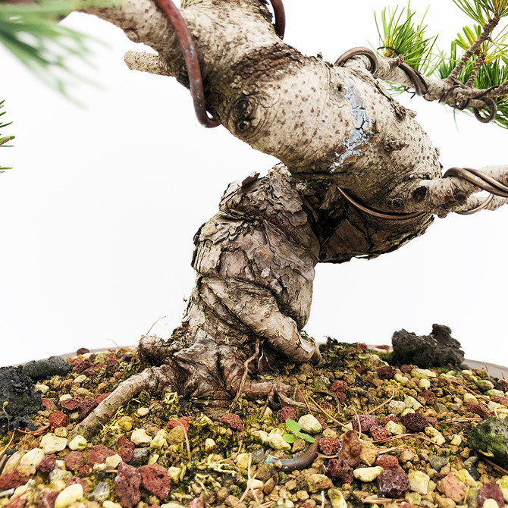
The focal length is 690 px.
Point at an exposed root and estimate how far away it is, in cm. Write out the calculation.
Pixel: (124, 396)
Opposite edges: (73, 433), (170, 368)
Span in the image = sqrt((170 - 73)^2 + (433 - 368)^2) = 117 px
True span ≈ 4.1 cm
Distance = focal length * true span / span in the image = 690 * 4.1 / 117 = 24.2 cm
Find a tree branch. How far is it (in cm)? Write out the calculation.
Pixel: (473, 48)
Opposite edges: (448, 81), (497, 17)
Span in the image = sqrt((497 - 448)^2 + (81 - 17)^2) = 81 px
True span ≈ 3.2 cm
Distance = focal length * true span / span in the image = 690 * 3.2 / 81 = 27.3 cm
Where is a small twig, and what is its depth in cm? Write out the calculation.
Pixel: (245, 374)
Opposite edges: (230, 412), (258, 337)
Span in the image = sqrt((258 - 230)^2 + (412 - 337)^2) = 80 px
True span ≈ 2.8 cm
Distance = focal length * true span / span in the image = 690 * 2.8 / 80 = 24.1 cm
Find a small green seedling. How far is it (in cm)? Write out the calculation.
Pixel: (296, 432)
Opposite edges: (286, 426), (313, 442)
Span in the image = sqrt((313 - 286)^2 + (442 - 426)^2) = 31 px
True span ≈ 1.0 cm
Distance = focal length * true span / span in the image = 690 * 1.0 / 31 = 22.3 cm
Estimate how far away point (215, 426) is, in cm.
23.3
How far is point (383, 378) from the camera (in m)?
0.276
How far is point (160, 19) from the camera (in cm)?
19.2
